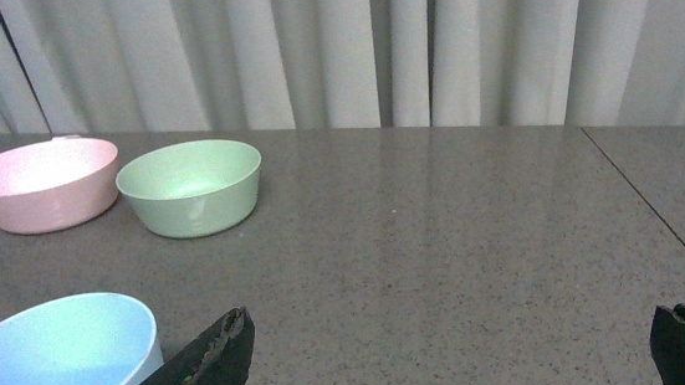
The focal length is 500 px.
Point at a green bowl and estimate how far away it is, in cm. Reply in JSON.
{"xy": [169, 189], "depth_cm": 46.2}
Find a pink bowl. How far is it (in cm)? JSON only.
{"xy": [81, 183], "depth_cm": 40.7}
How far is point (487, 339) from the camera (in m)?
0.306
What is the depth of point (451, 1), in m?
0.560
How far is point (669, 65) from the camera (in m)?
0.626
